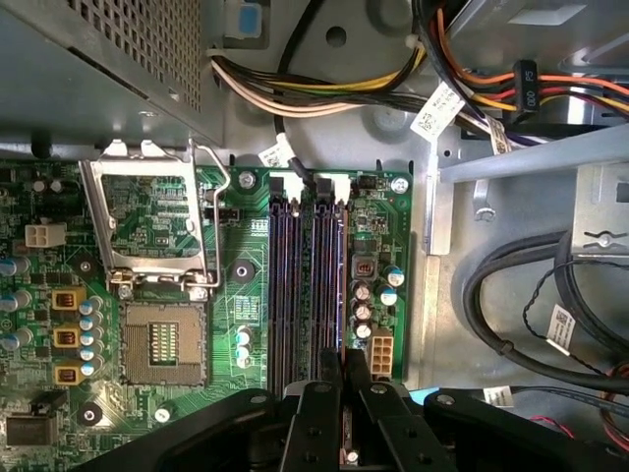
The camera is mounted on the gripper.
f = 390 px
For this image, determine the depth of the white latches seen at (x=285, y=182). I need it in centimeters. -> Somewhere near 16.8 centimeters.
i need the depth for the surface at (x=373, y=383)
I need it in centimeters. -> Estimated at 12.3 centimeters.
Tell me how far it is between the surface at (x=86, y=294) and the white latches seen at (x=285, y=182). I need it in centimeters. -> About 11.2 centimeters, straight-line.
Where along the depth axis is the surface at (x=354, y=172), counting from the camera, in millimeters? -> I'd say 183 millimeters.
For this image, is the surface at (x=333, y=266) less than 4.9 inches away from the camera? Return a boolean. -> false
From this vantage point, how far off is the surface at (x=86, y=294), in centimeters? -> 18.6 centimeters, roughly.
